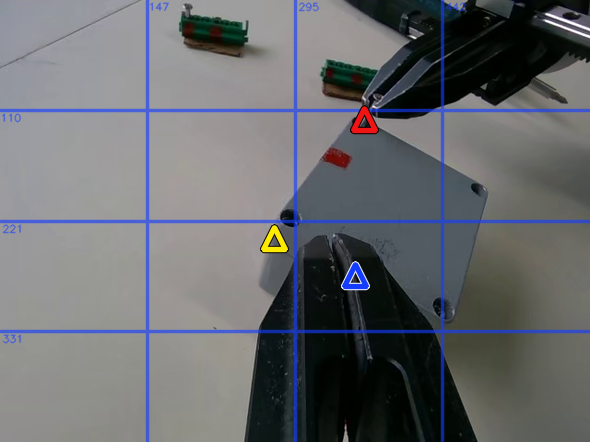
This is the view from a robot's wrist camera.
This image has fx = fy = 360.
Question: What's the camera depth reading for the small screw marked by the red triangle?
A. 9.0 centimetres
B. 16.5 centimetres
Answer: B

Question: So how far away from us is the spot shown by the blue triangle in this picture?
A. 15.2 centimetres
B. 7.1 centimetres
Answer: B

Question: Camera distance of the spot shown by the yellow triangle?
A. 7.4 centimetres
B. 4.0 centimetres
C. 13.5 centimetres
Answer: C

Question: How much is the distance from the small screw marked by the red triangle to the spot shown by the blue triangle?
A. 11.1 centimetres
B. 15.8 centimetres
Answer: A

